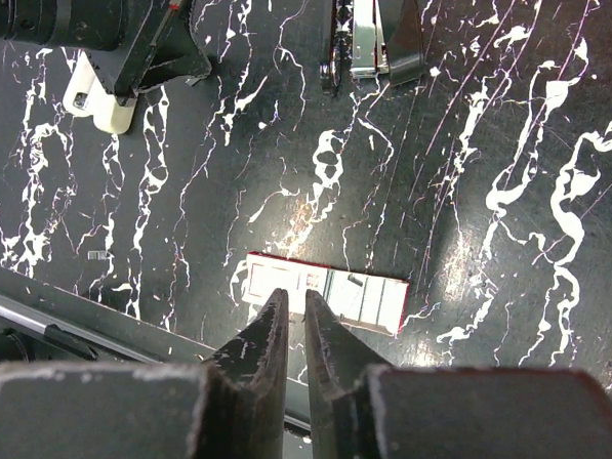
Lining my fingers up with the metal rail seen at 11,309 takes a sideways move of 30.8 cm left.
The metal rail seen at 11,309 lies ahead of the gripper tips, along the gripper axis, by 14.4 cm.
